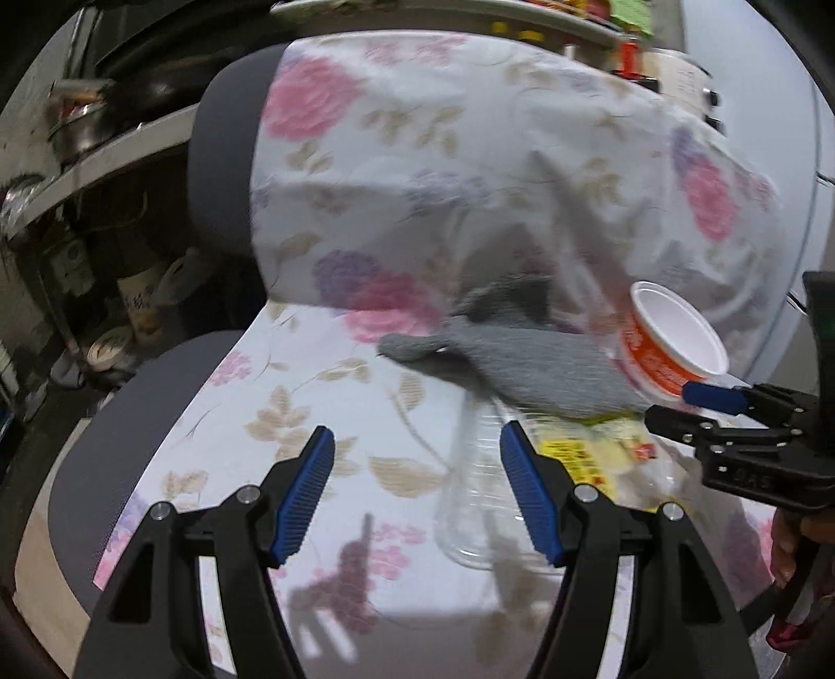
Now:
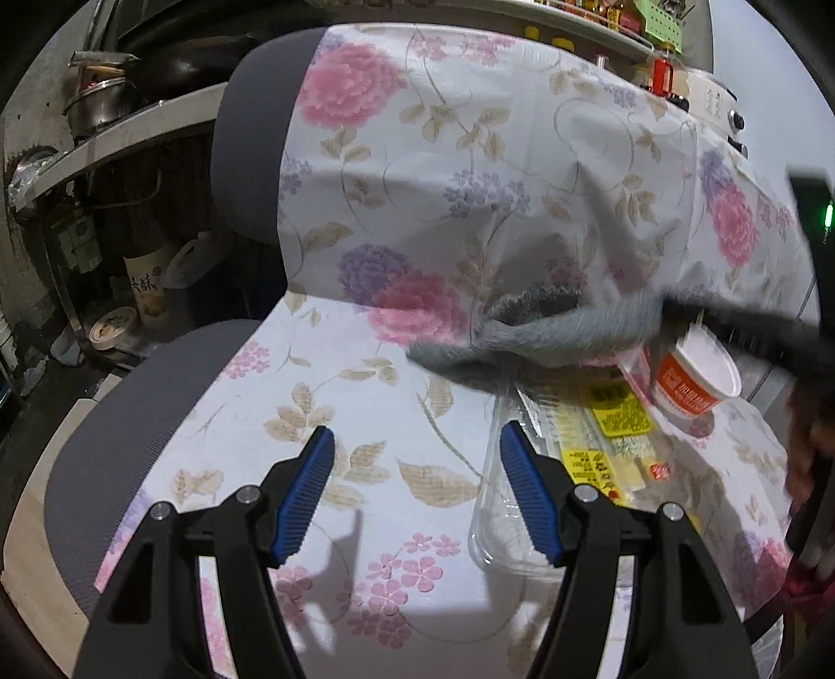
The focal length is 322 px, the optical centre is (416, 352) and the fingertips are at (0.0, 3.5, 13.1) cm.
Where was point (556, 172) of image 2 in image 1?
[514, 162]
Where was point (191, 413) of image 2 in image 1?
[179, 420]
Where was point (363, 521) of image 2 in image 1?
[333, 512]
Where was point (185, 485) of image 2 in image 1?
[173, 486]
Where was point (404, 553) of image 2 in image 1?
[372, 543]
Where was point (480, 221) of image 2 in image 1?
[441, 218]
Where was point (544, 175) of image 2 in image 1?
[503, 167]
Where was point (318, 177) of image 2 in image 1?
[285, 190]
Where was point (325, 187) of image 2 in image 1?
[293, 199]
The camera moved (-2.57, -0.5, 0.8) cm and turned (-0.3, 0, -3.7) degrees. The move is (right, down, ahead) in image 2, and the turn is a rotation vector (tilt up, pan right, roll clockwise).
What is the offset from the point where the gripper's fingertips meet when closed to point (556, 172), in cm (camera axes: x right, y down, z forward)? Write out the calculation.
Same point in image 1: (514, 162)
Lens distortion: too large to triangulate
Depth by eye ≈ 23.7 cm
Right of the camera ≈ 12.6 cm
Down from the camera ≈ -16.2 cm
From the fingertips = (right, down, depth) - fingertips = (12.6, -16.2, 23.7) - (0.0, 3.5, 13.1) = (12.6, -19.7, 10.6) cm
Between the fingers? no
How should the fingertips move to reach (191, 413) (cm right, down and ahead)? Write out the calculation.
Same point in image 1: (179, 420)
Lens distortion: too large to triangulate
Depth by eye ≈ 20.6 cm
Right of the camera ≈ -17.8 cm
Down from the camera ≈ 4.8 cm
From the fingertips = (right, down, depth) - fingertips = (-17.8, 4.8, 20.6) - (0.0, 3.5, 13.1) = (-17.8, 1.3, 7.5) cm
Between the fingers? no
